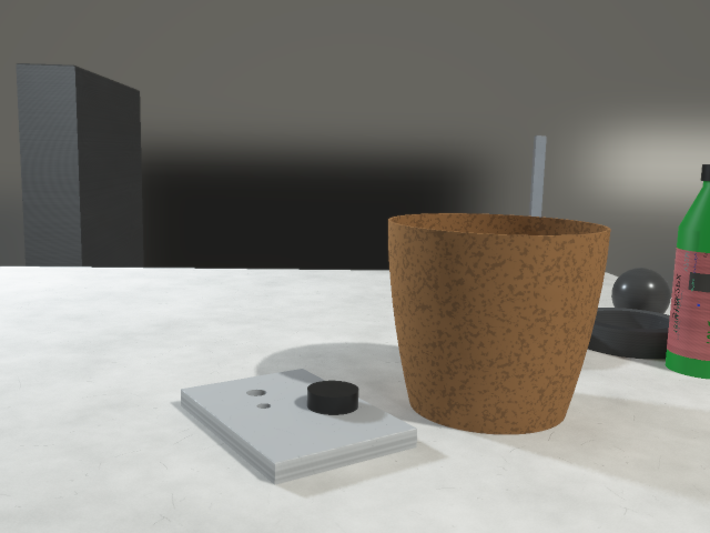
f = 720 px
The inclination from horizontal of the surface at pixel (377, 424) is 0°.
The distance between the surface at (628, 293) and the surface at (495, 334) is 14.7 inches.
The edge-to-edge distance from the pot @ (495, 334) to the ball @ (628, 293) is 9.7 inches.
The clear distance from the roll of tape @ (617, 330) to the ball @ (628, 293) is 0.8 inches.
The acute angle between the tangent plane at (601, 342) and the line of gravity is 0°.
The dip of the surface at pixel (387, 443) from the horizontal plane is 90°.
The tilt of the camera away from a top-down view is 81°.
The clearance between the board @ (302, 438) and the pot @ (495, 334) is 1.2 inches.
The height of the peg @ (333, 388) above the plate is 0.5 inches.
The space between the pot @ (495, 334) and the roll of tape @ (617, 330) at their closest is 5.1 inches.
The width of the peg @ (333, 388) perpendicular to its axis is 1.3 inches.
